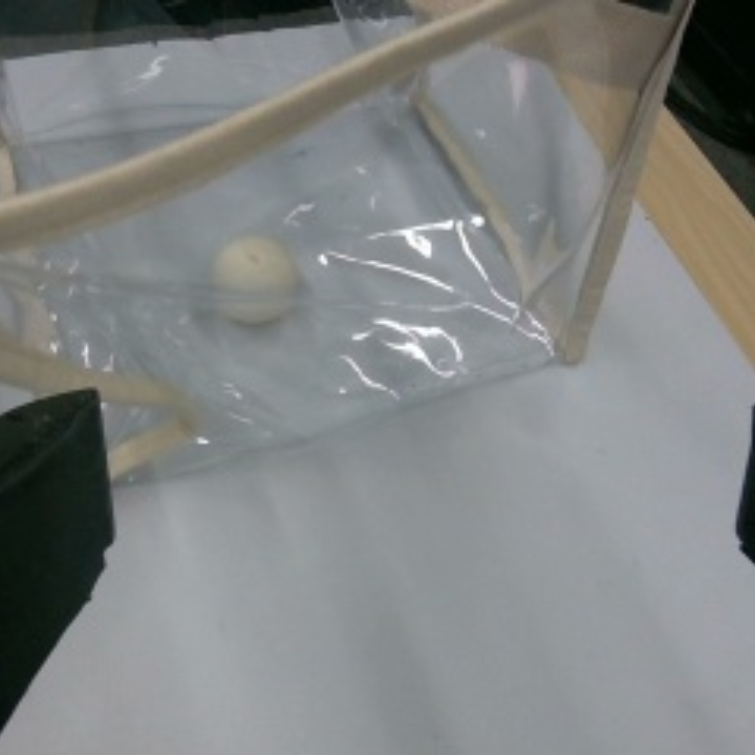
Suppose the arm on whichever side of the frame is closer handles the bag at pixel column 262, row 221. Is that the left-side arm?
Yes.
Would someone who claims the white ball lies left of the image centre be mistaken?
No.
